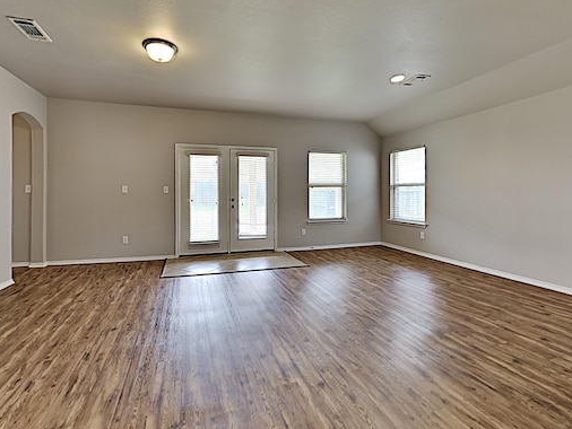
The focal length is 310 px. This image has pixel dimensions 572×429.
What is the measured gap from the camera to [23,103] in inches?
153

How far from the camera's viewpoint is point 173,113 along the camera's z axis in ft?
17.6

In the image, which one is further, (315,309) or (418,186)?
(418,186)

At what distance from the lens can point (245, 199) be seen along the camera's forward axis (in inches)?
235

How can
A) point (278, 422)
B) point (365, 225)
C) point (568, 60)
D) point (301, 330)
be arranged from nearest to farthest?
1. point (278, 422)
2. point (301, 330)
3. point (568, 60)
4. point (365, 225)

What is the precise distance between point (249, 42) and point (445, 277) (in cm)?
408

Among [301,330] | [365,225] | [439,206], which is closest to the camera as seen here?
[301,330]

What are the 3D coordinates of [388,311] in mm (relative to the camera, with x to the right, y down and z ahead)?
(1020, 976, 3329)

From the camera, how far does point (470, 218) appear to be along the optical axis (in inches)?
206

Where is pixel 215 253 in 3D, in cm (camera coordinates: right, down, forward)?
(-138, 73, 583)

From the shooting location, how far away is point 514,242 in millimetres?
4624

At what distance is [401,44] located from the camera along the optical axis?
3.18 metres

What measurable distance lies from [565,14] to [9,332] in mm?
5433

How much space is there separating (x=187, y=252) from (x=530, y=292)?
16.4 ft

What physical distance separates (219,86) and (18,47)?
7.57 ft

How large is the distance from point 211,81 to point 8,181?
2891 millimetres

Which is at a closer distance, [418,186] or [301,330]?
[301,330]

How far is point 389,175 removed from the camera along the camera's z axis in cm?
695

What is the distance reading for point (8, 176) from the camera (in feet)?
11.7

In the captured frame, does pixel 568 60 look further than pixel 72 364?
Yes

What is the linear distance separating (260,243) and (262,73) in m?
3.33

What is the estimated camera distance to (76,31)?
8.64 ft

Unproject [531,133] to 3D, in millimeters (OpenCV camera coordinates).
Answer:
(3222, -1087, 4351)
